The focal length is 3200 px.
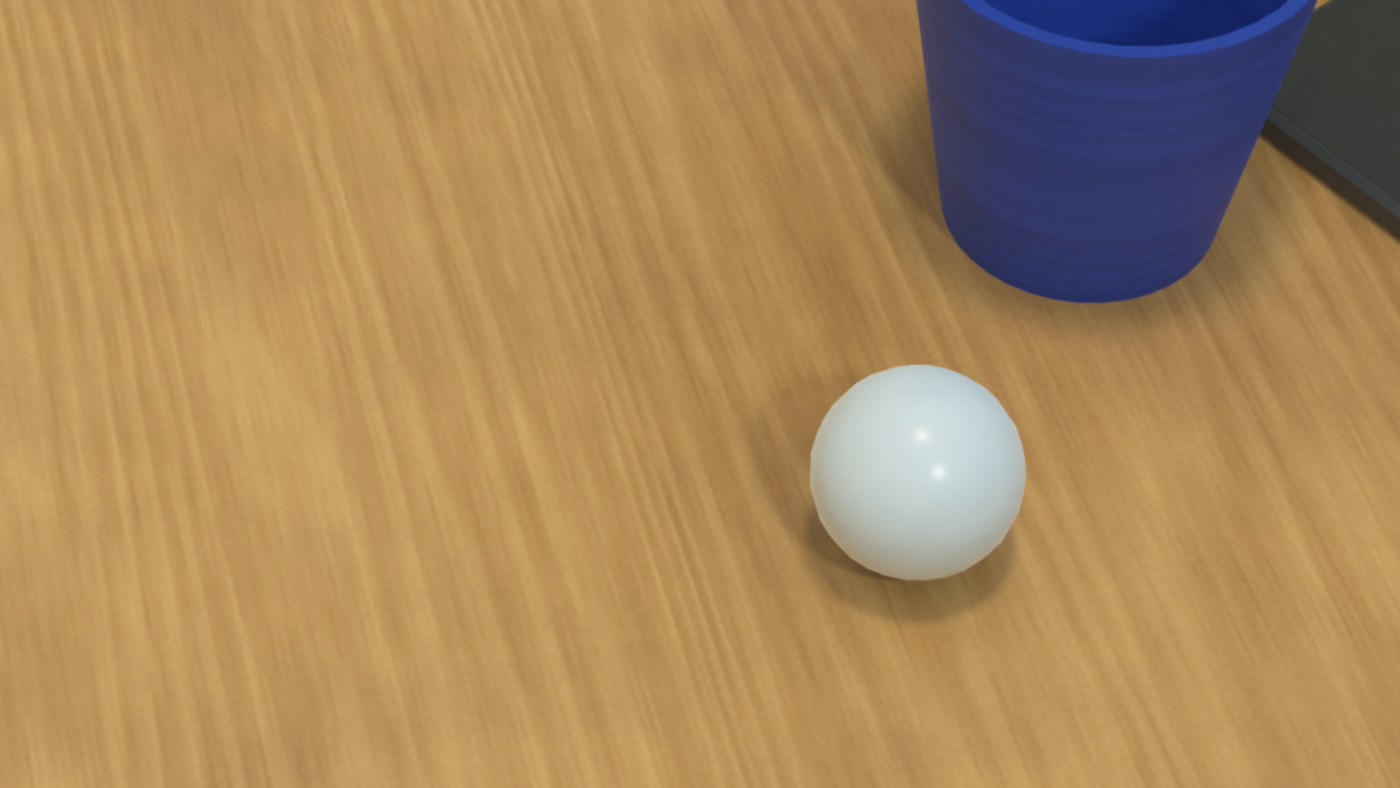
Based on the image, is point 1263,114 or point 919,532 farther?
point 1263,114

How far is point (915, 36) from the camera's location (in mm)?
704

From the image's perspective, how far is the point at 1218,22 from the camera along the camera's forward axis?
2.147ft

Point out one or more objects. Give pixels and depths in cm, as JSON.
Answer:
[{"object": "ball", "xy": [917, 472], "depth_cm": 57.2}]

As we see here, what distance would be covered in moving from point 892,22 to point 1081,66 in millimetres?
124

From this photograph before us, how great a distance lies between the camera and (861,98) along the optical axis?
690 mm

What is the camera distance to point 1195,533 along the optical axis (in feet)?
1.997

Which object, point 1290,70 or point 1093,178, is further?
point 1290,70

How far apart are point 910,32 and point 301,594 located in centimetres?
20.0

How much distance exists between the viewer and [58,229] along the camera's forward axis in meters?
0.659

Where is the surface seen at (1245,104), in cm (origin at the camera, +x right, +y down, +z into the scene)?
(10.4, -5.5, 60.9)

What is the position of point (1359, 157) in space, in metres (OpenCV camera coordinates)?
(0.138, -0.049, 0.668)

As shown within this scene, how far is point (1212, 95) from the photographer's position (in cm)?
59.8

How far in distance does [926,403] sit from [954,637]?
0.046 meters

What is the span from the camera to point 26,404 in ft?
2.055

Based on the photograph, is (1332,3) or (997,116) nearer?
(997,116)

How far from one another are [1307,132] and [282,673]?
24.7cm

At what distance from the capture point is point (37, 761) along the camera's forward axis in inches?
22.39
